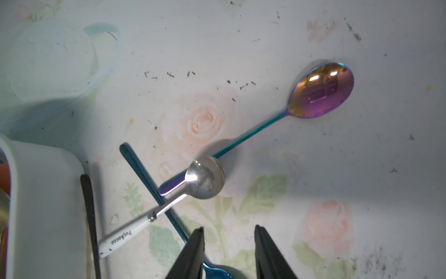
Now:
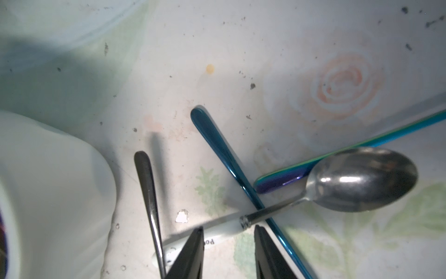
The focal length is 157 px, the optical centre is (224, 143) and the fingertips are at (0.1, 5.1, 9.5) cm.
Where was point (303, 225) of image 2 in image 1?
[191, 215]
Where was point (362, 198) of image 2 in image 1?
[208, 188]
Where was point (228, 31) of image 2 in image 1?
[141, 98]
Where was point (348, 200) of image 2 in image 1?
[203, 190]
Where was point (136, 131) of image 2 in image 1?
[87, 163]
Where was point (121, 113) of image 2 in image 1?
[78, 152]
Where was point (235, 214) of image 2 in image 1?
[148, 213]
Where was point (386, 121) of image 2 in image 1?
[228, 141]
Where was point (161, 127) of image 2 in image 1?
[103, 158]
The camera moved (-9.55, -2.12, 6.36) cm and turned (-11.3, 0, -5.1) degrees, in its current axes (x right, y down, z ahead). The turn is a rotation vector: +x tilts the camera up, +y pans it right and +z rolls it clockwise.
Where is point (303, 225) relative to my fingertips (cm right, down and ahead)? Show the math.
Same point in image 1: (191, 215)
Lens distortion: small
Corrected for the turn = (191, 215) rotated by (11.3, 0, 5.1) degrees = (189, 177)
Disparity in x = 189 - 303 = -114 px
Pixels from centre = 189 - 224 = -35 px
Depth = (focal length × move right - pixels from centre × move ahead) / disparity = (157 × (-9.55) - (-35) × 6.36) / (-114) = (-1499.35 - (-222.6)) / (-114) = -1276.75 / (-114) = 11.2 cm
Right of the camera ≈ 5.7 cm
Down from the camera ≈ 5.5 cm
From the fingertips = (right, down, depth) - fingertips = (5.7, 5.5, 11.2) - (0.1, 5.1, 9.5) = (5.6, 0.4, 1.7) cm
Between the fingers? no
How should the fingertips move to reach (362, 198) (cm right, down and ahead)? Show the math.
Same point in image 1: (208, 188)
Lens distortion: small
Corrected for the turn = (208, 188) rotated by (11.3, 0, 5.1) degrees = (206, 154)
Disparity in x = 206 - 362 = -156 px
Pixels from centre = 206 - 224 = -18 px
Depth = (focal length × move right - pixels from centre × move ahead) / disparity = (157 × (-9.55) - (-18) × 6.36) / (-156) = (-1499.35 - (-114.48)) / (-156) = -1384.87 / (-156) = 8.9 cm
Right of the camera ≈ 7.9 cm
Down from the camera ≈ 2.9 cm
From the fingertips = (right, down, depth) - fingertips = (7.9, 2.9, 8.9) - (0.1, 5.1, 9.5) = (7.8, -2.2, -0.6) cm
Between the fingers? no
